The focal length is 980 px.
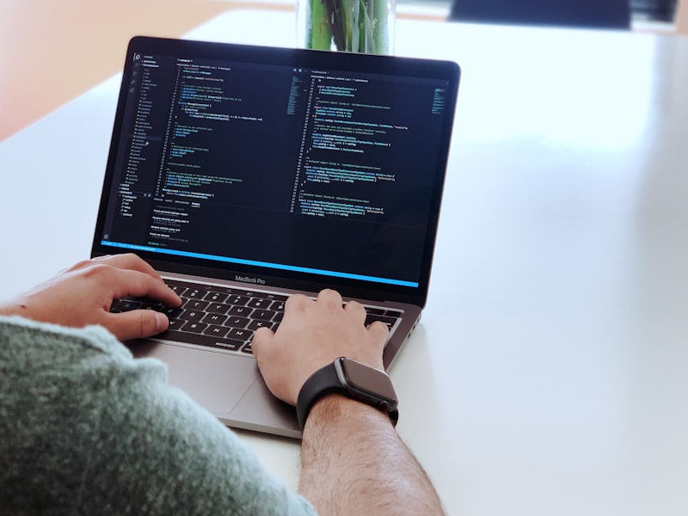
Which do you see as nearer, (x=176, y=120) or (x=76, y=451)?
(x=76, y=451)

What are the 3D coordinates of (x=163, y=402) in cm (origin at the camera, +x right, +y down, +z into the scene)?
(-9, 7, 49)

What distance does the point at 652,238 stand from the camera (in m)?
1.16

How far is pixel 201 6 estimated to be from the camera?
10.3 feet

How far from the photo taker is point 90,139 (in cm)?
146

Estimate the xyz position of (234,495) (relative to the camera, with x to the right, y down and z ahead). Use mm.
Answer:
(-55, 120, 492)

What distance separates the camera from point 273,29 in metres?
1.98

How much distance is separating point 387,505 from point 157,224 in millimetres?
493

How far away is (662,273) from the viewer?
1.08 m

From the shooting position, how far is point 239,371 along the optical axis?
874 mm

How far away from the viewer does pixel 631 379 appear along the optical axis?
88 cm

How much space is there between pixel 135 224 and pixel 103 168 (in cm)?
33

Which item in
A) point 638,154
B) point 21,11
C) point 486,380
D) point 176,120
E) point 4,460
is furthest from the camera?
point 21,11

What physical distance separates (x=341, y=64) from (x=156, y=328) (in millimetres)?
342

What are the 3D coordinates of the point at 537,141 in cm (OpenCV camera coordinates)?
(29, -17, 145)

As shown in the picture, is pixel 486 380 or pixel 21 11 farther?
pixel 21 11

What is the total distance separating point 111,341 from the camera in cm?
48

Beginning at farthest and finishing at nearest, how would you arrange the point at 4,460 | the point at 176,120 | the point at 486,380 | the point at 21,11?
the point at 21,11 → the point at 176,120 → the point at 486,380 → the point at 4,460

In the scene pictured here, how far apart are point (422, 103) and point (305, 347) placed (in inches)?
12.0

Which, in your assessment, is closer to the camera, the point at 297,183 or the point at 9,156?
the point at 297,183

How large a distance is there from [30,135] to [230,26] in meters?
0.63

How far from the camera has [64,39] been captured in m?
3.27

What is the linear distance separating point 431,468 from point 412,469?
2.5 inches
